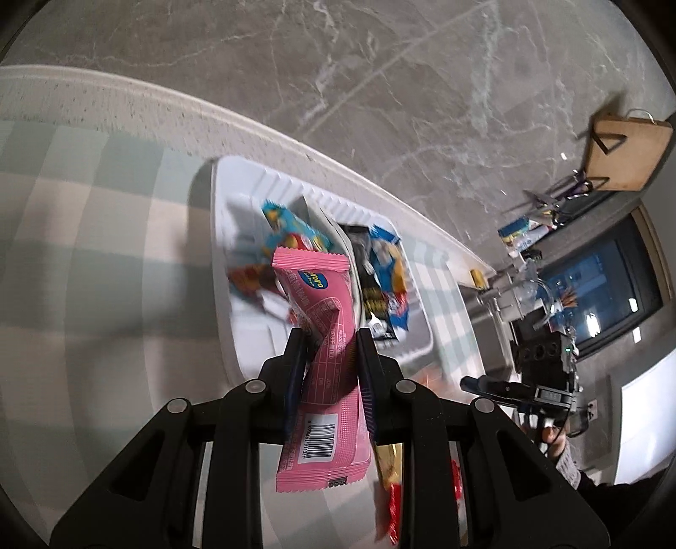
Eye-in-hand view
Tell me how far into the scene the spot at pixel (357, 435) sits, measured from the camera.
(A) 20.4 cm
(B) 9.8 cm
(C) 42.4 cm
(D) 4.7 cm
(B) 9.8 cm

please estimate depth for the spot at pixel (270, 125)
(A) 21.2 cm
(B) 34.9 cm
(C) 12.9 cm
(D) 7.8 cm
(A) 21.2 cm

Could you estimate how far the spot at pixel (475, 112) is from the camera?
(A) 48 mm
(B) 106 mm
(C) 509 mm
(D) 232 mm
(D) 232 mm

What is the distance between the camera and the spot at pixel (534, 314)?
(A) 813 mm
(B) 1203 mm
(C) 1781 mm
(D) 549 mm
(B) 1203 mm

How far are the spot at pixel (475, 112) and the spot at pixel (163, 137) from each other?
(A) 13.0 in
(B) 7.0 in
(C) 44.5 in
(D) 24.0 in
(A) 13.0 in

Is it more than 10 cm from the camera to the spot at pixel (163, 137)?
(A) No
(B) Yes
(B) Yes

